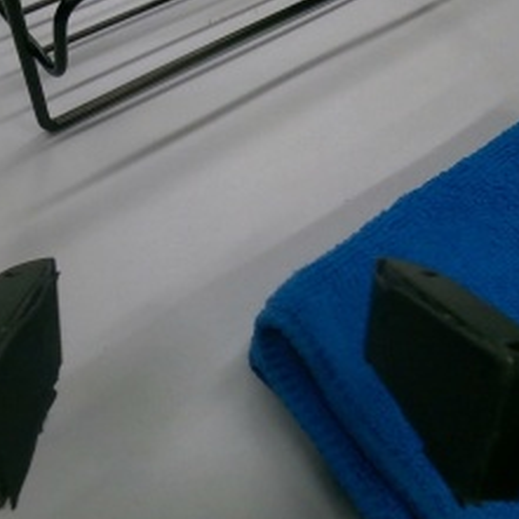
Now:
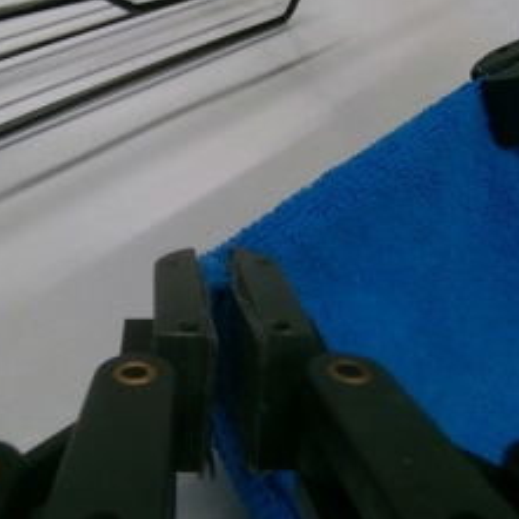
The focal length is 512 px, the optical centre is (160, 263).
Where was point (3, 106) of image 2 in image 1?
[125, 65]
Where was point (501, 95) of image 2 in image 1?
moved
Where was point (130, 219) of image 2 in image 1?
[262, 183]
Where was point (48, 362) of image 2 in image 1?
[187, 333]
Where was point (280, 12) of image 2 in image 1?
out of view
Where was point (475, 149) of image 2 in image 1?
moved
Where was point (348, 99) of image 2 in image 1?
[501, 44]
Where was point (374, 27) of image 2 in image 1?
out of view
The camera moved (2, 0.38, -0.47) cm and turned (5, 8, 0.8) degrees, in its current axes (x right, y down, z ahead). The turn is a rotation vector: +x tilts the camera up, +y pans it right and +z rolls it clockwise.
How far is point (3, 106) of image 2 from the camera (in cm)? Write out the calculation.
Same point in image 1: (125, 65)
Lens distortion: small
With the camera's turn undone = (125, 65) rotated by (-5, -8, -0.8) degrees = (52, 113)
Shift in x = 52 - 3 = 49 px
Pixels from centre = 52 - 160 = -108 px
Depth = (focal length · move right - pixels from centre · move ahead) / shift = (512 · 2 - (-108) · (-0.47)) / 49 = (1024 - 50.76) / 49 = 973.24 / 49 = 19.9 cm
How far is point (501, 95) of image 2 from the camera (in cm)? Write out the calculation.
Same point in image 1: it moved, so can't triangulate
Depth by eye ≈ 14.4 cm
